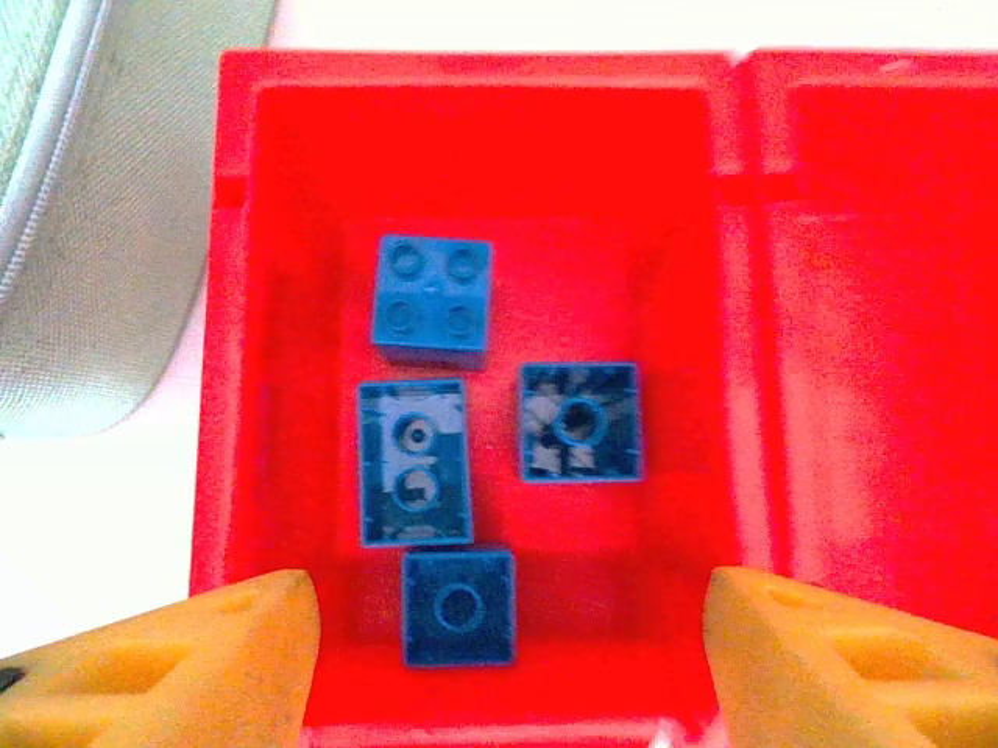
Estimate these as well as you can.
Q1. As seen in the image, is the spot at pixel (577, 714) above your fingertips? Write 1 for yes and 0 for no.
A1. 0

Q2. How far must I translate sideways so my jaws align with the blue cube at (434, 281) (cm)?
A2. left 2.0 centimeters

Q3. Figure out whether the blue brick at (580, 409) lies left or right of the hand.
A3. right

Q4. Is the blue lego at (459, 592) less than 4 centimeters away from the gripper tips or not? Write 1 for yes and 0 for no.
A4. 0

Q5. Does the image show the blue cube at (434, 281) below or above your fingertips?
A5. above

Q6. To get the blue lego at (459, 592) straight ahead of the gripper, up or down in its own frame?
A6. down

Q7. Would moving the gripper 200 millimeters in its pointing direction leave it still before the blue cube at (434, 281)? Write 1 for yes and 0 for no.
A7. 0

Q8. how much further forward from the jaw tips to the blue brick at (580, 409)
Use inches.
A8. 3.1 inches

